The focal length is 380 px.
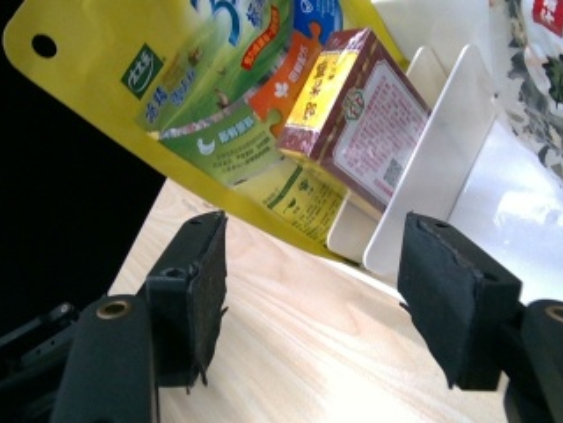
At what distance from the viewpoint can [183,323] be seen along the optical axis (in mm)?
70

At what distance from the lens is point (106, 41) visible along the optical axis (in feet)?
0.39

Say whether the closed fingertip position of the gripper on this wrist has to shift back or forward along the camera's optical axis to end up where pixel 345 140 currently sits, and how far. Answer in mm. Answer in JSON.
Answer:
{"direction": "forward", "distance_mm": 45}

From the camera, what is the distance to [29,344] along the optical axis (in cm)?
26.5

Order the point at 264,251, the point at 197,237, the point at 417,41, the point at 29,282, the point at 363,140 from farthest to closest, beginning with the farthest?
the point at 29,282 → the point at 264,251 → the point at 417,41 → the point at 363,140 → the point at 197,237

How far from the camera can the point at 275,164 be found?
0.17 m

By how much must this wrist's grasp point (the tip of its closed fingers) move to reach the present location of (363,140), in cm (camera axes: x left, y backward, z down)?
(-2.8, -5.2, -3.7)

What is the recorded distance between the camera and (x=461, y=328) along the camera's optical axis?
0.243 feet

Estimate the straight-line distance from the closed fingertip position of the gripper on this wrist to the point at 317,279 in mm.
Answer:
175

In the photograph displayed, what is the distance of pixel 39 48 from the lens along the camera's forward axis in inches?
4.20

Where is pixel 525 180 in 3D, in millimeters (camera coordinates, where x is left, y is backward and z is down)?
(-133, -210, -17)

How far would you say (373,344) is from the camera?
0.771 ft

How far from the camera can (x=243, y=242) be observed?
13.82 inches

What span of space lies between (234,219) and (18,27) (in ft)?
0.91

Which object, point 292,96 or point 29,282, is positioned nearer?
point 292,96

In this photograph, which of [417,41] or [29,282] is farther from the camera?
[29,282]

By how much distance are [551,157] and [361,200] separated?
91 millimetres

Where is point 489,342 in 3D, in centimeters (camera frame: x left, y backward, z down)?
(-3.9, -7.2, 2.5)

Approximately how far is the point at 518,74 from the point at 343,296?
163 mm

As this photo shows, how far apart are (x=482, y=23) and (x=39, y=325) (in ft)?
1.08

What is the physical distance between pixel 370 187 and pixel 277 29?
0.08m

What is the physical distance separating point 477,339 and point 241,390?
0.835ft

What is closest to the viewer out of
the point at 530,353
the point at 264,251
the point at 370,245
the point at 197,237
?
the point at 530,353

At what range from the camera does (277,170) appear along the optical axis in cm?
17.2

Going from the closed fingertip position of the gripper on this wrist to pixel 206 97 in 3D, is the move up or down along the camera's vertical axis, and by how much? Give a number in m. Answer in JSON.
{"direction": "up", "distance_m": 0.051}

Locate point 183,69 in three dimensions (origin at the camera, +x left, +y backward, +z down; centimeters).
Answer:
(3.7, -14.3, -5.3)
